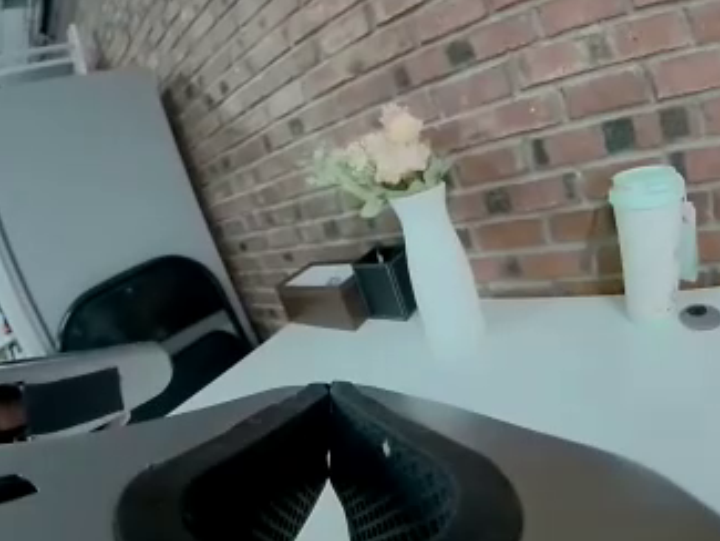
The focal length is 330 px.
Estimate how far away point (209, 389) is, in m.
0.578
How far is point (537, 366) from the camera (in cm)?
35.6
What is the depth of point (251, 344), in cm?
92.7
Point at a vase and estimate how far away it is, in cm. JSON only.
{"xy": [444, 291], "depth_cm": 44.3}
